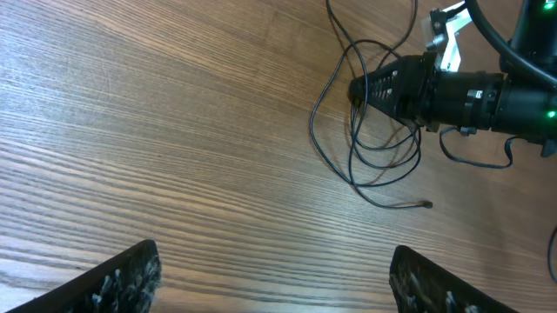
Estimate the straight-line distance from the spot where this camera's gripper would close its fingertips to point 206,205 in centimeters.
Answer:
22.9

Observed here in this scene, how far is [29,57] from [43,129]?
0.06m

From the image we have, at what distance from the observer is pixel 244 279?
0.33 meters

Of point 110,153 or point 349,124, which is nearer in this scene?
point 110,153

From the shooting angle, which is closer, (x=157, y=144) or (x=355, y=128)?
(x=157, y=144)

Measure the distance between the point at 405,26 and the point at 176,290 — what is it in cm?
47.2

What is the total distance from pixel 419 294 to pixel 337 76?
33.4 cm

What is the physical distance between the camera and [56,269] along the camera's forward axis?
0.26m

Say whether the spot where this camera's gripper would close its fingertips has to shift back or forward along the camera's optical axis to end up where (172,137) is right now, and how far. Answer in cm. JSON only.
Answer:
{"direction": "forward", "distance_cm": 19.9}

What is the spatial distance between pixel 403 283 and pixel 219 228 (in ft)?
0.83

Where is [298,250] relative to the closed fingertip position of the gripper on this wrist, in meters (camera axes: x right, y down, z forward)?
(0.025, 0.084, 0.259)

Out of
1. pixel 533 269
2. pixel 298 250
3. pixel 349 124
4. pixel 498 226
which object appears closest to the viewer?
pixel 298 250

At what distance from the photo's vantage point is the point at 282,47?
34.4 centimetres

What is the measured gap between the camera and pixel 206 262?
30.9 cm

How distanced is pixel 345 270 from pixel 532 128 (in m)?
0.26

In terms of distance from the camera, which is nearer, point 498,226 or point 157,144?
point 157,144

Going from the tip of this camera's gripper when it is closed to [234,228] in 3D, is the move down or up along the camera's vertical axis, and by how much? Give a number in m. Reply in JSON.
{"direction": "down", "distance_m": 0.047}

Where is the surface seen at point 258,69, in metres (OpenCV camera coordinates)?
(-0.024, -0.104, 0.332)

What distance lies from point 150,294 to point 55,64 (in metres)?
0.26

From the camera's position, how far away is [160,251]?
0.29 meters

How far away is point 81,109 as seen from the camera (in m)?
0.26

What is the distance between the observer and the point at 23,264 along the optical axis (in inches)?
9.67

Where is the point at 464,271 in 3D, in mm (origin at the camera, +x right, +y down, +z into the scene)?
(323, 200, 487)

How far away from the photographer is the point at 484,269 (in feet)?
1.67

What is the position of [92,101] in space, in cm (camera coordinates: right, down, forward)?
(-17.6, -5.3, 26.5)

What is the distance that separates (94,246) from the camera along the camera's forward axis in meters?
0.27

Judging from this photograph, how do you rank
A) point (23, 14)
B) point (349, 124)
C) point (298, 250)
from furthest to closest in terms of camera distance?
point (349, 124) > point (298, 250) > point (23, 14)
